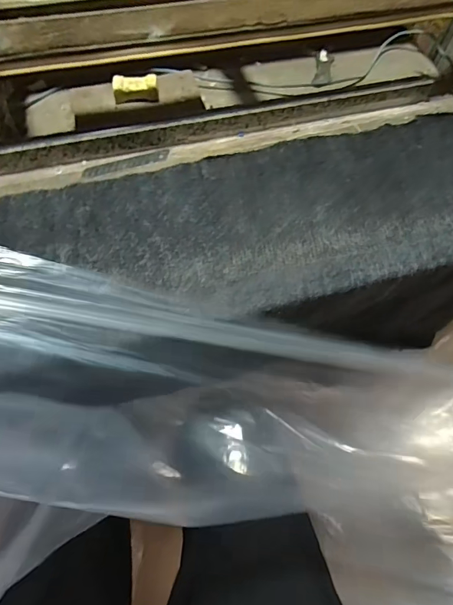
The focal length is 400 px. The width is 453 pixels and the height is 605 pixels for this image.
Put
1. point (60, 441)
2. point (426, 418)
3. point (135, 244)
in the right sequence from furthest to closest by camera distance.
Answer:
point (426, 418) > point (135, 244) > point (60, 441)

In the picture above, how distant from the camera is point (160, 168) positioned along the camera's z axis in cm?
43.4

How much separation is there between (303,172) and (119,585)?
1.559 ft

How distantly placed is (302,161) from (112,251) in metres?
0.231

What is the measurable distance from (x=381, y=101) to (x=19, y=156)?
16.63 inches

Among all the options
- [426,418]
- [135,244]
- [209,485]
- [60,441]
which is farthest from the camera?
[426,418]

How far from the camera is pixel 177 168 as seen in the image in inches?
17.02

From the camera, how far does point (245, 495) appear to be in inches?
17.13

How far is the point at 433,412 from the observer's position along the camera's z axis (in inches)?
26.67

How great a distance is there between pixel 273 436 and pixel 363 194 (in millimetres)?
293

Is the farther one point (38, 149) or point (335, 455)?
point (335, 455)

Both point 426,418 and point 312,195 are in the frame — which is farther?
point 426,418

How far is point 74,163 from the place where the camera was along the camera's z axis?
433 mm

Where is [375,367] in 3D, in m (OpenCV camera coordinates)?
(0.264, 0.115, 0.702)

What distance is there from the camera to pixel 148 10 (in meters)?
0.347

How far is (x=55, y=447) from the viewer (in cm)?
34.6

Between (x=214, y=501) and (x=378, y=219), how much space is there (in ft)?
1.143

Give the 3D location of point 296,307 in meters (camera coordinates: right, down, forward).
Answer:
(0.066, 0.005, 0.374)

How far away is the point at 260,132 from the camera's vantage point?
47.0 cm

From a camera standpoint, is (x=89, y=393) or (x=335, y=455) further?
(x=335, y=455)

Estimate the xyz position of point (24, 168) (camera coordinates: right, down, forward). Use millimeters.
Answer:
(-215, -142, 420)

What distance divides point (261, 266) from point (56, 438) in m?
0.242

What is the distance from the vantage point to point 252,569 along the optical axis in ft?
1.351
